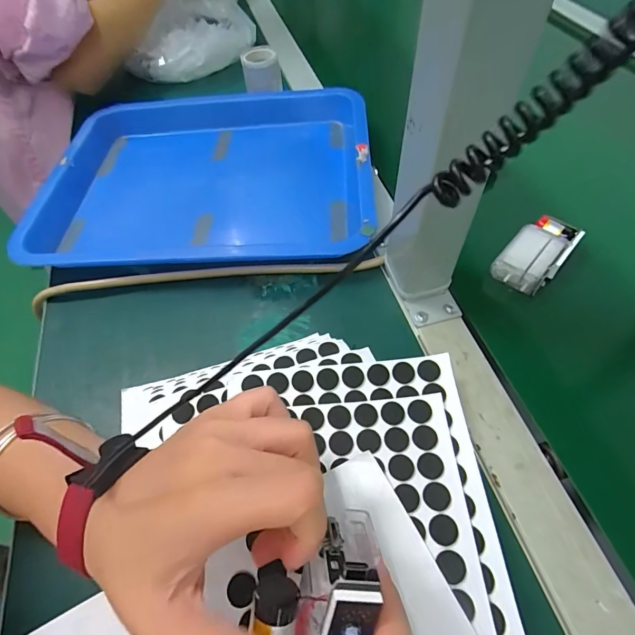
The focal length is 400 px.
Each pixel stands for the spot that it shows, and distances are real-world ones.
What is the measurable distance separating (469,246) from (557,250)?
50.7cm

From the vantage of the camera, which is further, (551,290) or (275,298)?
(551,290)

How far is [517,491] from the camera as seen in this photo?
0.802 ft

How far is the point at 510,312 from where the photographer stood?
770 mm

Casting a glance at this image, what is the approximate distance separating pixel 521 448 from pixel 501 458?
0.049 feet

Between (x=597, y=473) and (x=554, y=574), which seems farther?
(x=597, y=473)

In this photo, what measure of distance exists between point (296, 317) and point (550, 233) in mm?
227

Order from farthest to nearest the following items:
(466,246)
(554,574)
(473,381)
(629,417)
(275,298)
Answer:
(466,246) → (629,417) → (275,298) → (473,381) → (554,574)

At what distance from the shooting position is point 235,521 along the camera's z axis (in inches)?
5.55

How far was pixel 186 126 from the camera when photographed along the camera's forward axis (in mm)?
484

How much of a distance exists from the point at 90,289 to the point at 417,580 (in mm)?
333

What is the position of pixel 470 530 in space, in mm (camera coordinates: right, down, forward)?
(82, 114, 214)

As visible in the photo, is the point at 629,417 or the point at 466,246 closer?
the point at 629,417

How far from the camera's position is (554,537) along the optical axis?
22.8cm

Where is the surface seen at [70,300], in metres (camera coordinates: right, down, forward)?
(-0.222, -0.015, 0.356)

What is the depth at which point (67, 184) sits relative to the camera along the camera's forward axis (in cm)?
43.7

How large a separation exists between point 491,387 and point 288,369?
0.144 meters

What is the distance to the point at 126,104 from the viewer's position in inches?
18.78

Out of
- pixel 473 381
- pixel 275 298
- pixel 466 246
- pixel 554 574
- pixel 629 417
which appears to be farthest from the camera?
pixel 466 246

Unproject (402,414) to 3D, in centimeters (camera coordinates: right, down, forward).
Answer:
(5.4, 6.2, 25.3)

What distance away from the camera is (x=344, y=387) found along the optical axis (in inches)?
10.45

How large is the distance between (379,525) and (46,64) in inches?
23.11

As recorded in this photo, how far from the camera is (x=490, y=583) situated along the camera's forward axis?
0.662 feet
